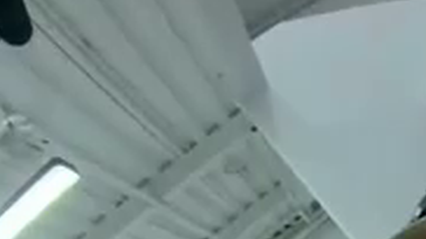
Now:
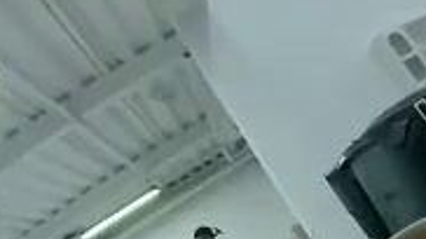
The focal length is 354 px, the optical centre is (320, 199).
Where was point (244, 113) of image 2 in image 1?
[313, 176]
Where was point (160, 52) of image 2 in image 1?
[228, 130]
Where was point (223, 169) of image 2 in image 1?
[302, 231]
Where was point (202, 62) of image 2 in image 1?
[268, 134]
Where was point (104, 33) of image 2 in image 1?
[173, 121]
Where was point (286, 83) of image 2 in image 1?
[352, 141]
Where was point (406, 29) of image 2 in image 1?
out of view
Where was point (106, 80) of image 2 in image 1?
[182, 163]
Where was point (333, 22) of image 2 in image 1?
[388, 73]
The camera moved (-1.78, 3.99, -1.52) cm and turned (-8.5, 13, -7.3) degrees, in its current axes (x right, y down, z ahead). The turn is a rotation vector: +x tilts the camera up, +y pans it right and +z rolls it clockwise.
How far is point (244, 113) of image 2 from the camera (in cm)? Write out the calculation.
Match in image 1: (313, 176)
Lens distortion: small
Corrected for the turn = (313, 176) rotated by (8.5, -13, 7.3) degrees = (237, 115)
Parallax in x = 237 - 244 = -7 px, too small to triangulate
Estimated depth ≈ 206.0 cm
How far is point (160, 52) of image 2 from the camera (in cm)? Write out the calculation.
Match in image 1: (228, 130)
Lens distortion: too large to triangulate
Estimated depth ≈ 245.1 cm
